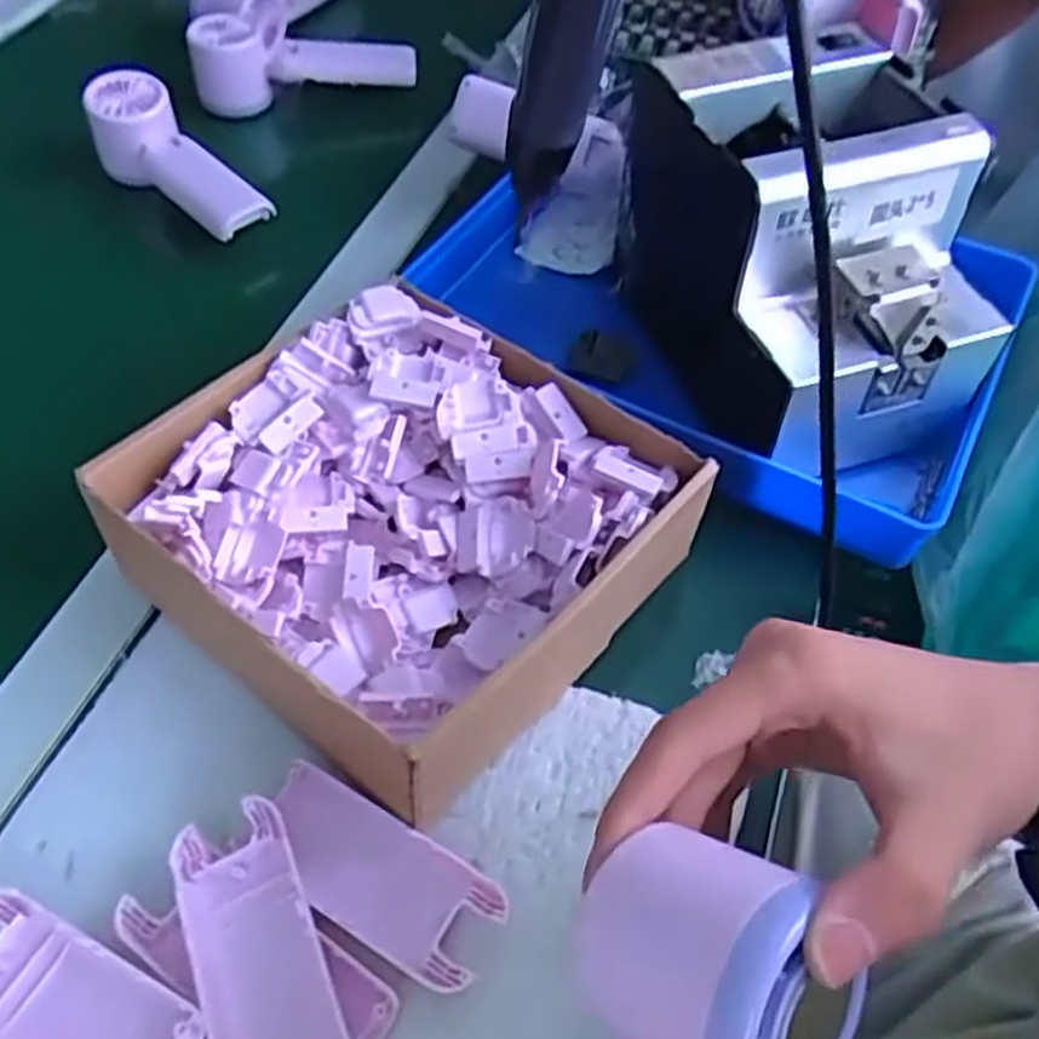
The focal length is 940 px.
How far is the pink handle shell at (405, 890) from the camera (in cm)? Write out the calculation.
Endpoints: (286, 777), (503, 922)
Actual span ≈ 10.0 cm
Span in the image = √((503 − 286)² + (922 − 777)²) = 261 px
Depth = focal length × actual span ÷ span in the image = 940 × 10.0 ÷ 261 = 36.0 cm
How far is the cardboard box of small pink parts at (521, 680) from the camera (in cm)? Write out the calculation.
Endpoints: (239, 362), (587, 669)
Actual span ≈ 21.0 cm
Span in the image = √((587 − 239)² + (669 − 362)²) = 464 px
Depth = focal length × actual span ÷ span in the image = 940 × 21.0 ÷ 464 = 42.5 cm
